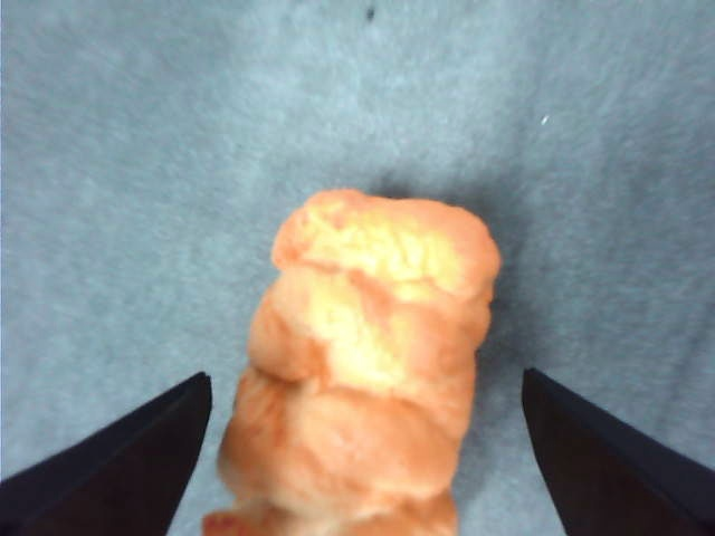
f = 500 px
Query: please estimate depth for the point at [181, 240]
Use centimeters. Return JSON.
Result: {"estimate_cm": 15.9}
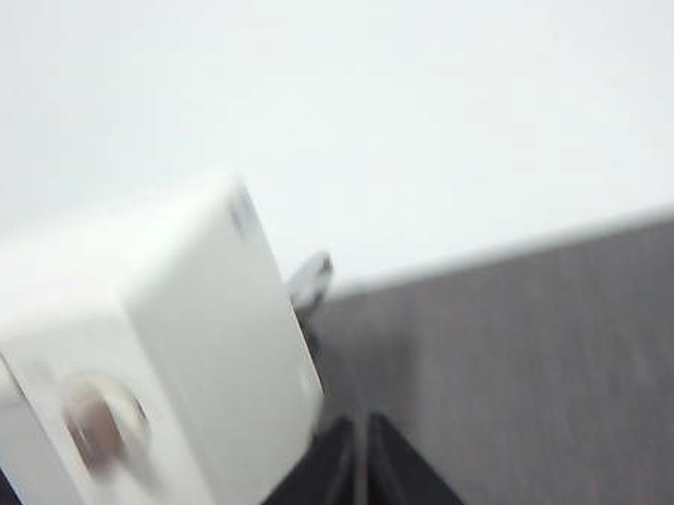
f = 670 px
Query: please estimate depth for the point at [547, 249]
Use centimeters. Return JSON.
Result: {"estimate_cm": 72.9}
